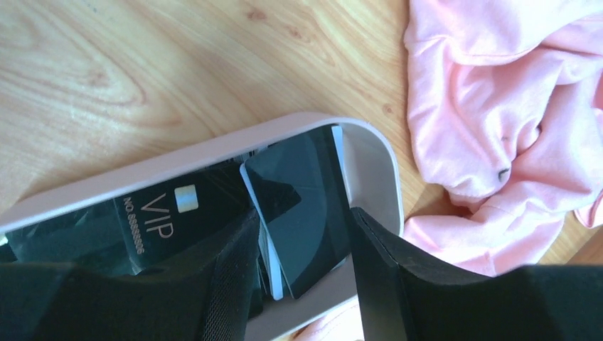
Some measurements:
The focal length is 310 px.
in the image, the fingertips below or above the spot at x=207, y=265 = above
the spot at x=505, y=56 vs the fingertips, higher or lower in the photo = higher
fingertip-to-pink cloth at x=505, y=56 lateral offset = 11.8 cm to the right
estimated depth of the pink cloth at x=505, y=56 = 18.2 cm
